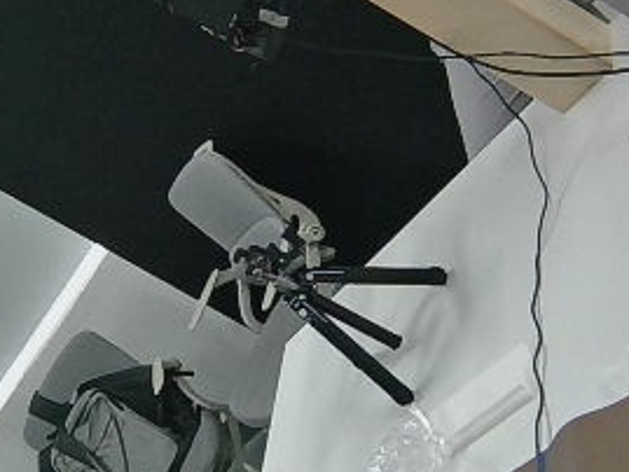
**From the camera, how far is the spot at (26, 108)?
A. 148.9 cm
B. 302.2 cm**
B.

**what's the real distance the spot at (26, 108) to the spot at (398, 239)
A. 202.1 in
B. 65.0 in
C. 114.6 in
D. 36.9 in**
B.

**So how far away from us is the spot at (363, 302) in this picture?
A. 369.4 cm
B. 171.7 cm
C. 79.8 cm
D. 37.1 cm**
B.

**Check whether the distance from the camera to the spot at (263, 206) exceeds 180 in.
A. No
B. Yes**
A.

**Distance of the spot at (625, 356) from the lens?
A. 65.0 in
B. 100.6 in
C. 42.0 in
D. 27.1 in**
C.

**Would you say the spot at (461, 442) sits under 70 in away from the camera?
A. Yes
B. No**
A.

